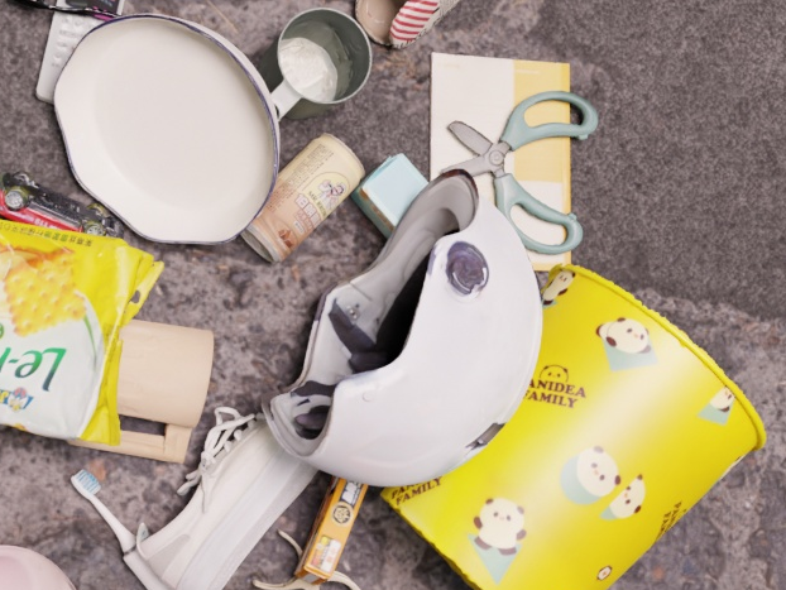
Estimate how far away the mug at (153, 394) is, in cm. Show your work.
Opposite edges: (158, 322), (131, 455)
Physical size across the view ~ 11.5 cm
Size in the image = sqrt((158 - 131)**2 + (455 - 322)**2) = 136 px
Focal length ~ 1160 px
Depth = focal length * physical size / size in the image = 1160 * 11.5 / 136 = 98.1 cm
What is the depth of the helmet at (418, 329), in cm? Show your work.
Opposite edges: (508, 219), (288, 453)
Physical size across the view ~ 25.2 cm
Size in the image = sqrt((508 - 288)**2 + (453 - 219)**2) = 321 px
Depth = focal length * physical size / size in the image = 1160 * 25.2 / 321 = 91.1 cm
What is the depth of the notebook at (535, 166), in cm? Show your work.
Opposite edges: (537, 61), (536, 270)
Physical size across the view ~ 20.1 cm
Size in the image = sqrt((537 - 536)**2 + (270 - 61)**2) = 209 px
Depth = focal length * physical size / size in the image = 1160 * 20.1 / 209 = 111.6 cm
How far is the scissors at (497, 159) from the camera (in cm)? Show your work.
Opposite edges: (544, 91), (544, 255)
Physical size across the view ~ 15.7 cm
Size in the image = 255 - 91 = 164 px
Depth = focal length * physical size / size in the image = 1160 * 15.7 / 164 = 111.0 cm
